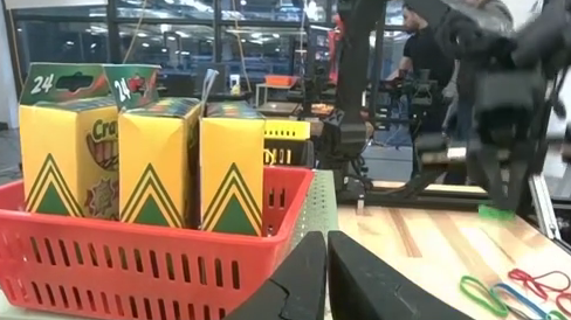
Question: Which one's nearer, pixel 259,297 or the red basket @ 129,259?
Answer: pixel 259,297

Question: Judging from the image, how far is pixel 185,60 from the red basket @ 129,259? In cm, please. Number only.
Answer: 494.4

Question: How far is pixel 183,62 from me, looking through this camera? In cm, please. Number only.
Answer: 479.3

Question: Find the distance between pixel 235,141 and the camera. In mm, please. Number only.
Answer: 158

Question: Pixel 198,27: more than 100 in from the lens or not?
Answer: yes

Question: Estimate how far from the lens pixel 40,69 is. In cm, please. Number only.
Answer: 17.8

